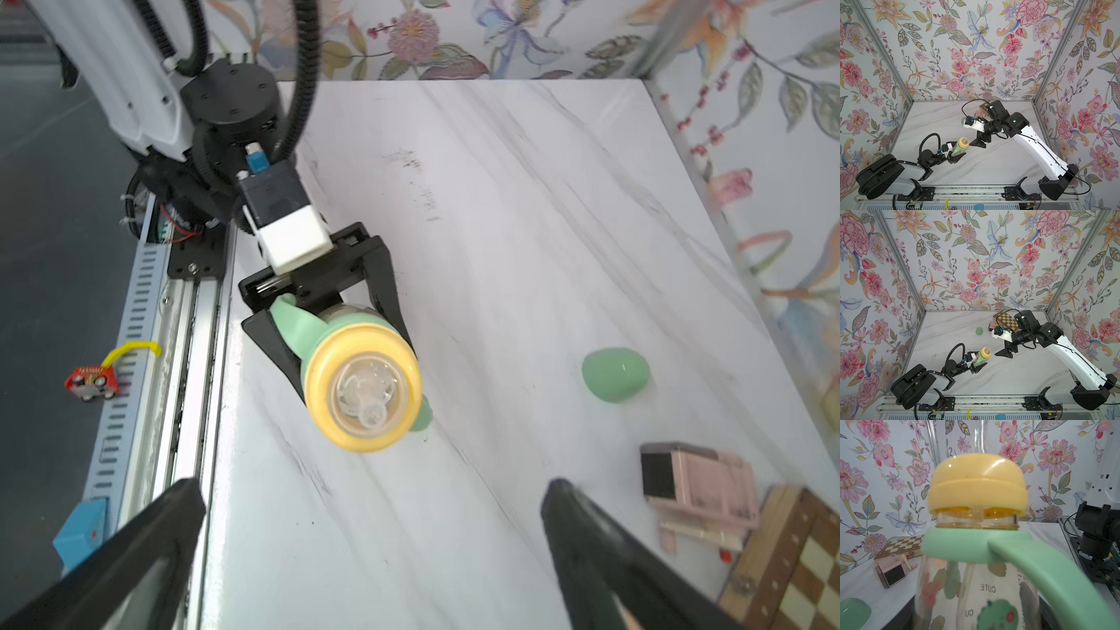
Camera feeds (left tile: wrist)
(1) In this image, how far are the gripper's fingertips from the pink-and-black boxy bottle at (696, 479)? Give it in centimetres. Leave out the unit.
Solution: 41.6
